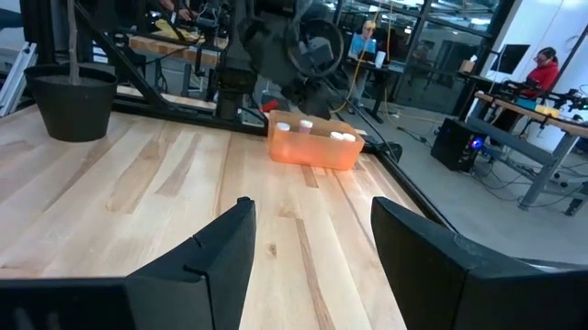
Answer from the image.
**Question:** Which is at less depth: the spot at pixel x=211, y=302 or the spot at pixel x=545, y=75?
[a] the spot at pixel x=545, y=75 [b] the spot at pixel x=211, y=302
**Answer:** [b] the spot at pixel x=211, y=302

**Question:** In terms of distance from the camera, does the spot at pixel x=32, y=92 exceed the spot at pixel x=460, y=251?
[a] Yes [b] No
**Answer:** [a] Yes

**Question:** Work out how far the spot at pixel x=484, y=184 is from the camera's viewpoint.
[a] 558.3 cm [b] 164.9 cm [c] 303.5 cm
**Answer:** [c] 303.5 cm

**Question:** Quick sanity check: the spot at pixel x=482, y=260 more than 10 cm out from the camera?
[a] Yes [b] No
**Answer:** [b] No

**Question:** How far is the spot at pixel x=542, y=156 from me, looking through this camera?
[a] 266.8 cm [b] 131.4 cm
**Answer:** [a] 266.8 cm

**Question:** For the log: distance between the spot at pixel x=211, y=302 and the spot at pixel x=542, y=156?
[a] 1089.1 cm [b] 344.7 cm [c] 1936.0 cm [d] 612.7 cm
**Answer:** [b] 344.7 cm

